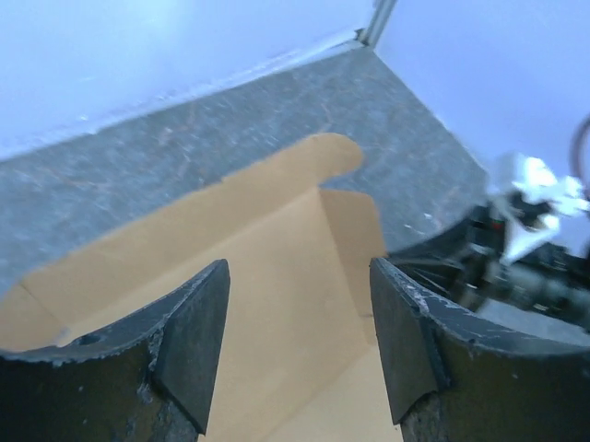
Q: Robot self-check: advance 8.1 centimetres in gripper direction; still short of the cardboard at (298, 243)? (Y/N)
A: Y.
